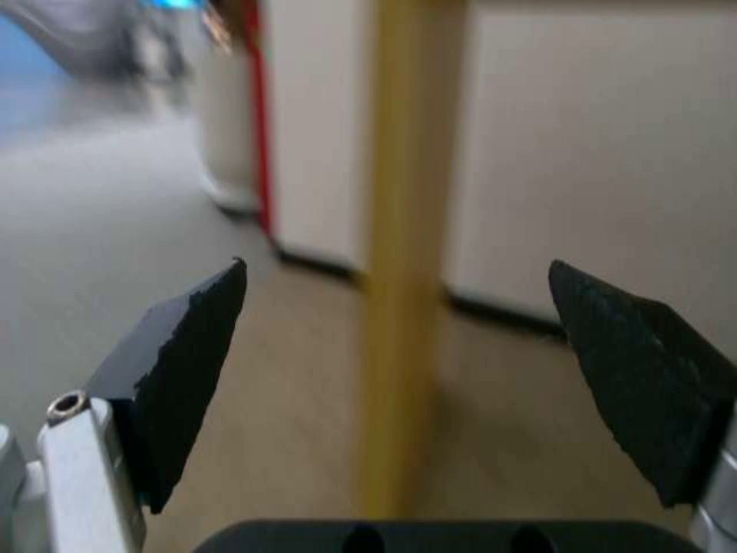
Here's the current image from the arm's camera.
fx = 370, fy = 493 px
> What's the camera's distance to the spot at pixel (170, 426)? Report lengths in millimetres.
approximately 78 mm
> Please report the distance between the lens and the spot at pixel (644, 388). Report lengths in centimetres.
approximately 8.2 cm
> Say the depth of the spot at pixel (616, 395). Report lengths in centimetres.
approximately 9.0 cm
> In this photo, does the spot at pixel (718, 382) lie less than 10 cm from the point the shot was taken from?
yes
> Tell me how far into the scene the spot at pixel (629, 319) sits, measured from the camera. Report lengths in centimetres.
approximately 8.6 cm
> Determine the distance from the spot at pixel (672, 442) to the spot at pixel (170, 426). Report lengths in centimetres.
approximately 10.3 cm
